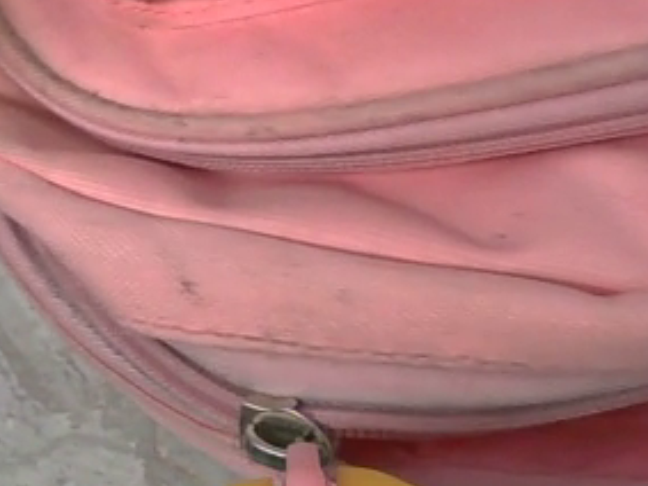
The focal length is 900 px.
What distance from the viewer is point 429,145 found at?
12.4 cm

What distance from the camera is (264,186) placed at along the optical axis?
0.134 metres

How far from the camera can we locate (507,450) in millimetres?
140

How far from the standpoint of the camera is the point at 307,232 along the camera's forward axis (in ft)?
0.420

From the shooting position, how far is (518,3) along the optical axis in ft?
0.396

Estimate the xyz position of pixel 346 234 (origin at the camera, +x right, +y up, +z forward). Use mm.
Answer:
(3, 1, 127)

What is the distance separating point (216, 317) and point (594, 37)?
0.065 m

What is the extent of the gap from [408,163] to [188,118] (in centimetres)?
3.3

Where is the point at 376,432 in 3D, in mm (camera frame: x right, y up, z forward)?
(8, -27, 133)

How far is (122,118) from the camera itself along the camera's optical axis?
0.446 feet

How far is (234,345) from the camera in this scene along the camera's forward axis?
12.9cm

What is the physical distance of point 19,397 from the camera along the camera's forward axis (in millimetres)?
218

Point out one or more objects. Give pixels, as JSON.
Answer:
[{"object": "metal slider", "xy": [287, 436]}]

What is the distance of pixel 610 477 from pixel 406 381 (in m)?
0.037

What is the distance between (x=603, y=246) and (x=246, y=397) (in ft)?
0.180
